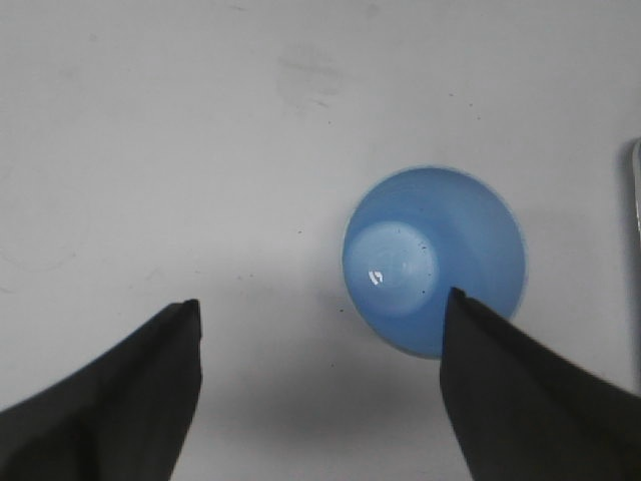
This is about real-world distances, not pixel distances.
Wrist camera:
dist point 555,357 to point 185,414 - 7.4cm
d(point 624,175, point 80,241) - 30.9cm
straight-line distance point 501,56 to point 596,439 - 27.4cm
point 596,439 depth - 6.6cm
nearer to lens (point 555,357 / point 185,414) - Point 555,357
range to point 80,241 - 26.1cm
sensor-to-point 501,56 distance - 29.8cm
